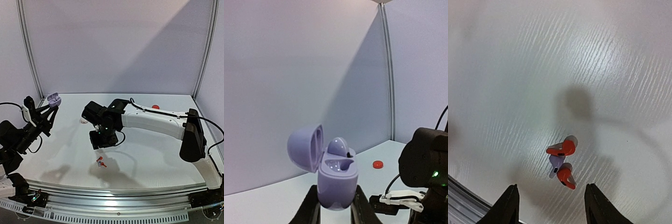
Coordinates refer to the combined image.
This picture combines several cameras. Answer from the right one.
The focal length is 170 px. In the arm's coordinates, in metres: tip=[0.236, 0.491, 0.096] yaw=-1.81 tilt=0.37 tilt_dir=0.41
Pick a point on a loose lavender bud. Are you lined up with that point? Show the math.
Loose lavender bud: at (555, 164)
Where the gripper would land: (567, 148)
Offset right in the picture ≈ -0.014 m
Offset up in the picture ≈ -0.019 m
Picture right, in the arm's axes = (cos(yaw), sin(yaw)) = (cos(-1.81), sin(-1.81)) = (-0.237, -0.972)
Picture up, in the arm's axes = (-sin(yaw), cos(yaw)) = (0.972, -0.237)
Move = offset right × picture right + offset up × picture up = -0.014 × (-0.237, -0.972) + (-0.019) × (0.972, -0.237) = (-0.015, 0.018) m
Target = tip + move = (0.236, 0.491) + (-0.015, 0.018) = (0.221, 0.509) m
Length of the move = √((-0.015)² + 0.018²) = 0.023 m
Lined up (within 0.02 m)? 0.023 ≥ 0.02, so no
